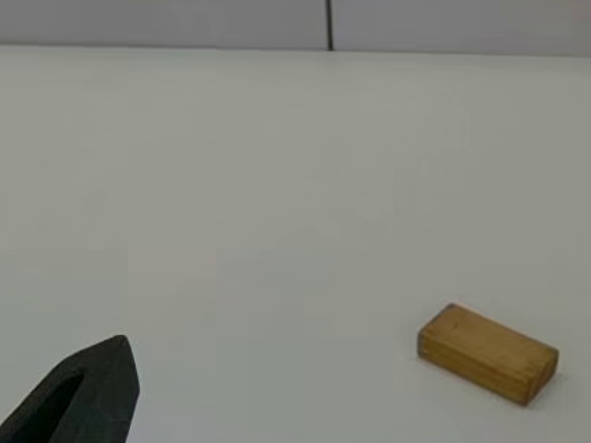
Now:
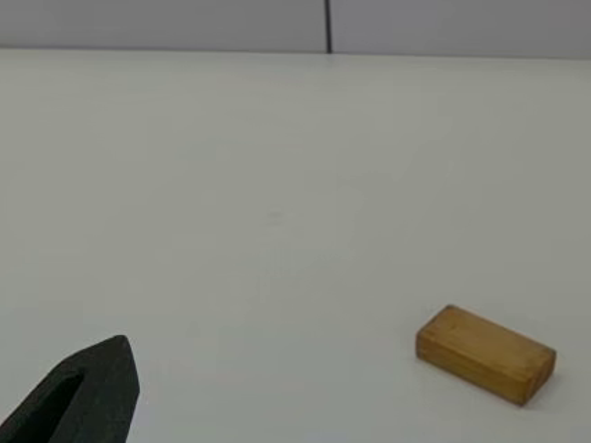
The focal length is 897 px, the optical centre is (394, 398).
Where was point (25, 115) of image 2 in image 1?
[25, 112]
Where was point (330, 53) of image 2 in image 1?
[332, 50]
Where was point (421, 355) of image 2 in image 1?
[422, 354]
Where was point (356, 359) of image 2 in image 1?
[357, 358]
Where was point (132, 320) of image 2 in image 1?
[129, 320]
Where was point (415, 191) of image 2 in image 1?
[417, 189]
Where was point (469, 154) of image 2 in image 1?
[471, 152]
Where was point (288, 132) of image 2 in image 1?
[289, 129]
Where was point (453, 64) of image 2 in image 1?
[454, 61]
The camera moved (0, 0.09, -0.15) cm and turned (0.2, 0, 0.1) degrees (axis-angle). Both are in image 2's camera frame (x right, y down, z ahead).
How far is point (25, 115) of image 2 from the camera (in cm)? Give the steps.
Match in image 1: (25, 112)
Lens distortion: small
Without the rotation = (25, 112) rotated by (-0.2, 0, -0.1) degrees = (25, 116)
Disparity in y = 116 - 115 = 1 px, too small to triangulate
Depth ≈ 60.3 cm
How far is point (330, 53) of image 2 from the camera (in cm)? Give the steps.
Match in image 1: (332, 50)
Lens distortion: small
Without the rotation = (332, 50) rotated by (-0.2, 0, -0.1) degrees = (331, 54)
Disparity in x = 331 - 330 = 1 px, too small to triangulate
Depth ≈ 67.4 cm
